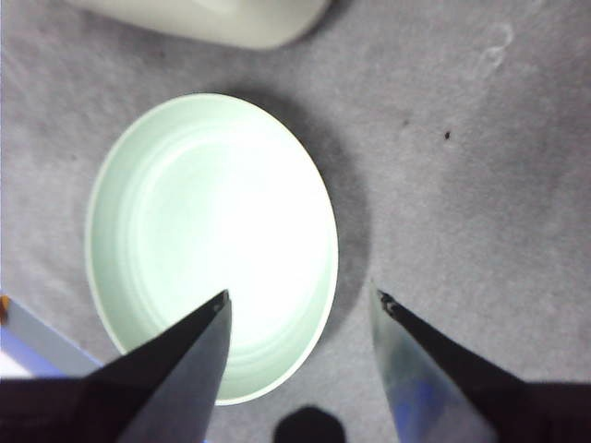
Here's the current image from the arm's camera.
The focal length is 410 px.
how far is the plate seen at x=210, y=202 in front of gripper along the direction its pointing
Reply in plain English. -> Only counting the approach direction, the plate is forward of the fingertip plane by 164 mm.
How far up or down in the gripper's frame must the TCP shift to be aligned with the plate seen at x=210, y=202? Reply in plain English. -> For the arm to point straight at the plate seen at x=210, y=202, its up/down shift in gripper coordinates is 22 mm down.
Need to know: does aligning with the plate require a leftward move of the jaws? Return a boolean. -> true
